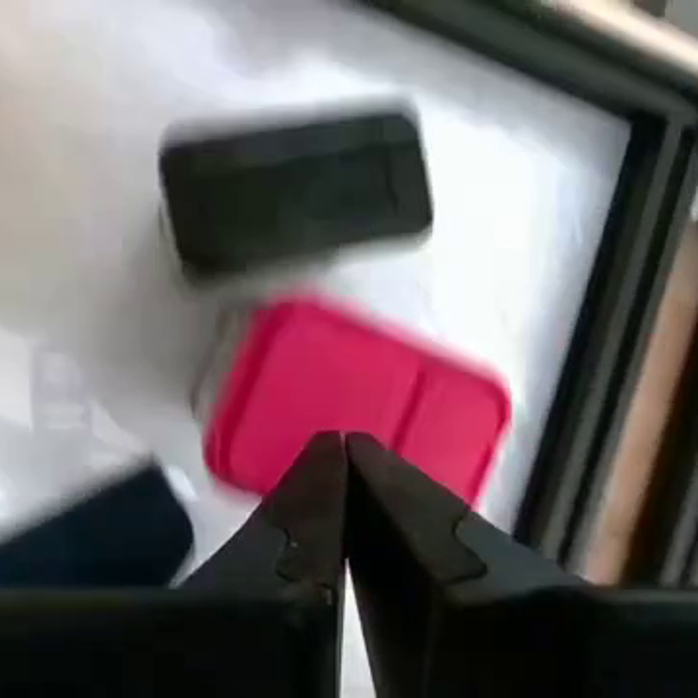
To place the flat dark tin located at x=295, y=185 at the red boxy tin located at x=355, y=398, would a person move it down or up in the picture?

down

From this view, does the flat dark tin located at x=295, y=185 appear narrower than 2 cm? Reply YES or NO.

NO

